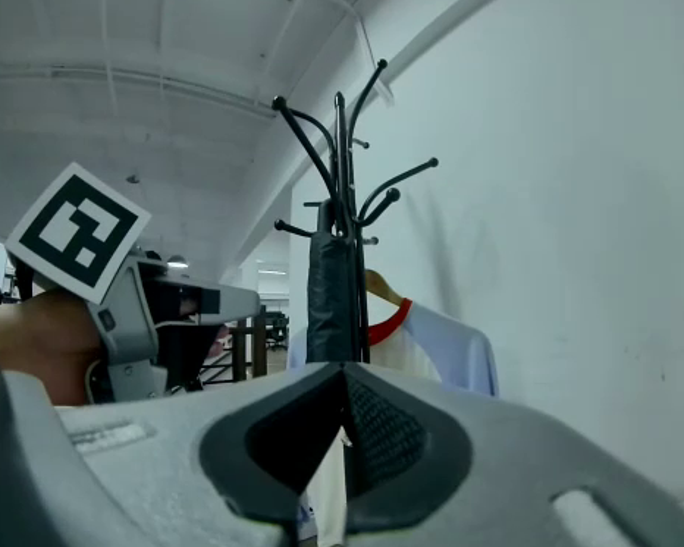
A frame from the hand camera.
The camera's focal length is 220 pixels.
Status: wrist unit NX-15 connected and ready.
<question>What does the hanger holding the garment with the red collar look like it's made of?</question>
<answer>The hanger appears to be made of wood.</answer>
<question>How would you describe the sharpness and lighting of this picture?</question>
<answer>Slightly soft, with cool, dim indoor light</answer>
<question>What is the depth value of the surface at 282,261?</question>
<answer>Somewhere near 213.0 in.</answer>
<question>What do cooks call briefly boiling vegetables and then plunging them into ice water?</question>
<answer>Blanching</answer>
<question>Distance of the rack near 342,169 from the lens?</question>
<answer>Looks like 16.7 in.</answer>
<question>quick check: the umbrella near 329,299 or the surface at 163,103 closer to cam?</question>
<answer>the umbrella near 329,299</answer>
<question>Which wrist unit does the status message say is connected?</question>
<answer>NX-15</answer>
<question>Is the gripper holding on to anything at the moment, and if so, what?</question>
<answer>It doesn't appear to be holding anything</answer>
